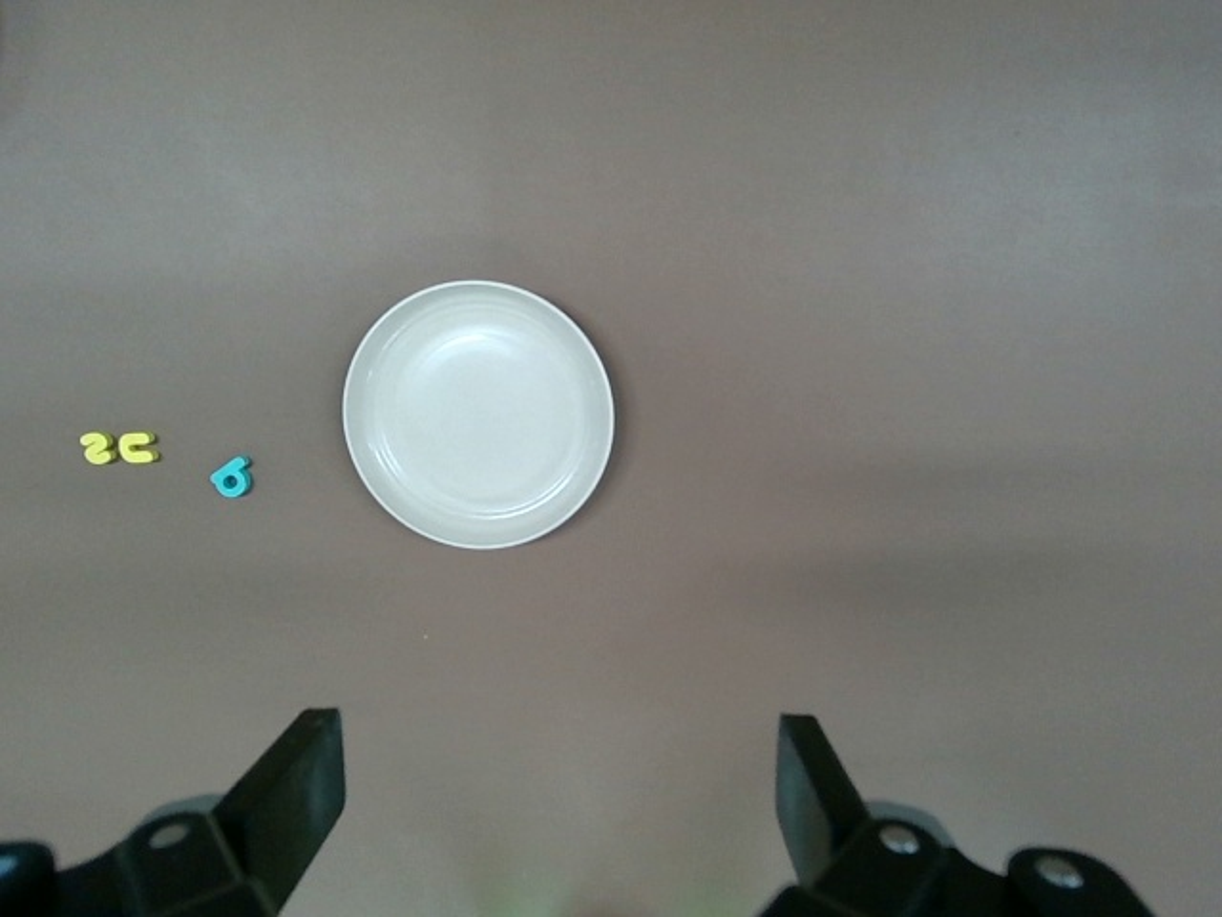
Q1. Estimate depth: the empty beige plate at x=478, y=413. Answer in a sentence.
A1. The range from the camera to the empty beige plate at x=478, y=413 is 55.9 centimeters.

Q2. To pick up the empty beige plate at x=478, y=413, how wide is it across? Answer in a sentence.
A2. The real width of the empty beige plate at x=478, y=413 is roughly 20.0 centimeters.

